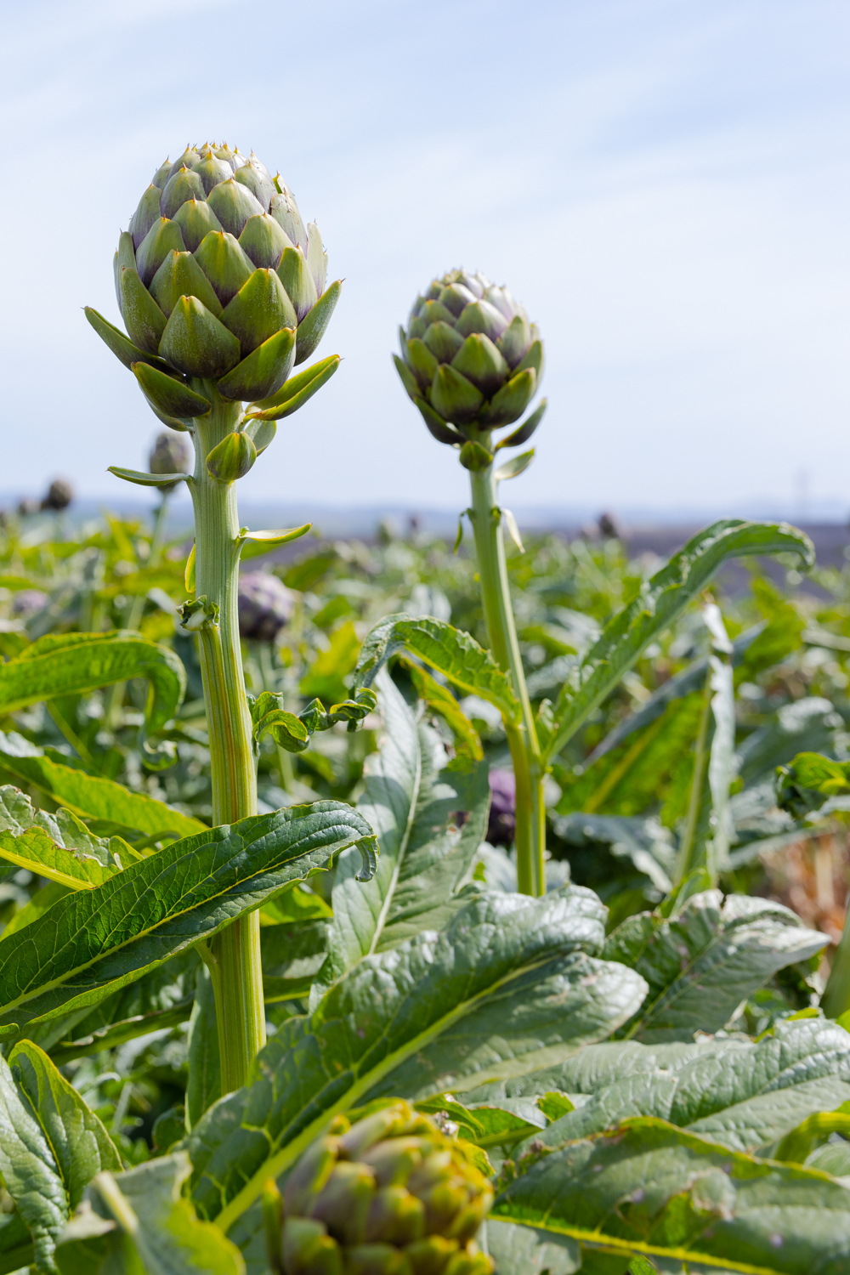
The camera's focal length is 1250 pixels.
(1) How wide does the smaller artichoke bud at (470,359) measure?
Options: 7.6 centimetres | 4.7 centimetres
Solution: 7.6 centimetres
